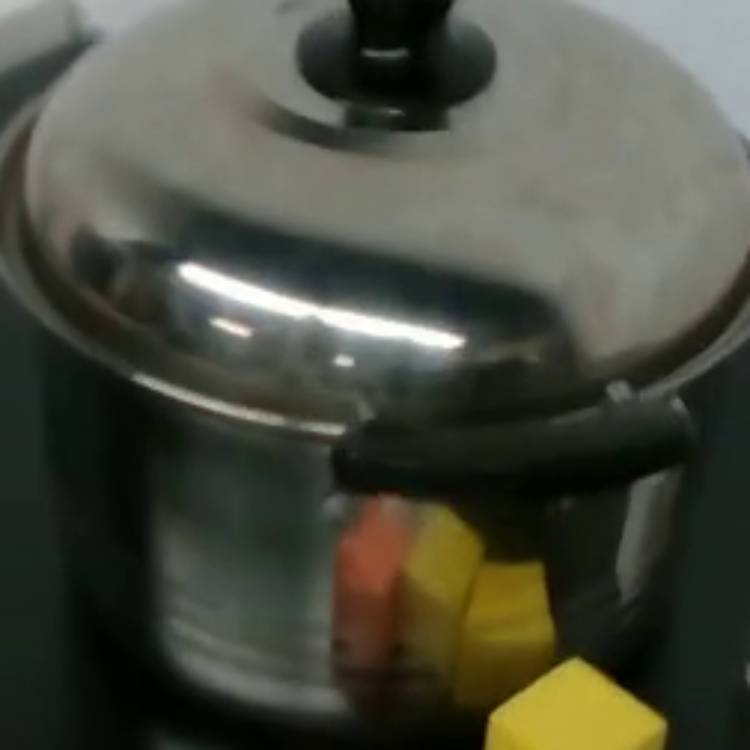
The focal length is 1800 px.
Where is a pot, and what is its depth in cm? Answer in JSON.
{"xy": [388, 254], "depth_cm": 43.8}
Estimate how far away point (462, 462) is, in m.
0.432
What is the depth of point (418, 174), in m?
0.456
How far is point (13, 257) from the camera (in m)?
0.479
